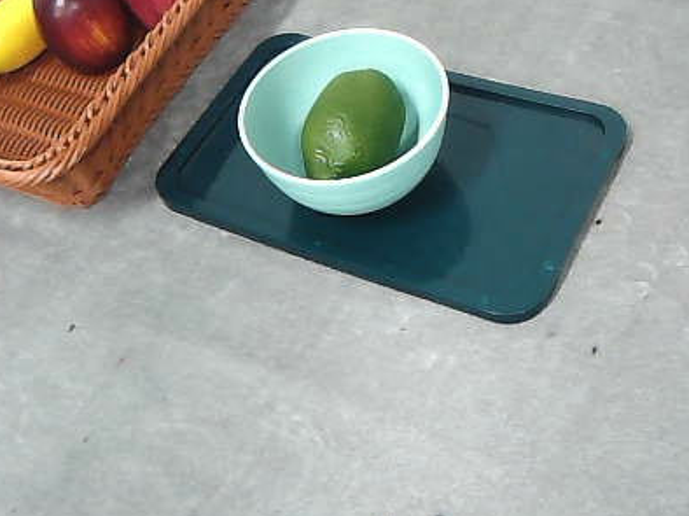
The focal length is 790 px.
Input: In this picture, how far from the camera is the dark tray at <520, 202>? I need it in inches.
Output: about 18.1 in
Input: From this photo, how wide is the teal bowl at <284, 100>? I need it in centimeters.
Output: about 11.6 cm
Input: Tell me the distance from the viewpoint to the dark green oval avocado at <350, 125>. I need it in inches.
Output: about 17.2 in
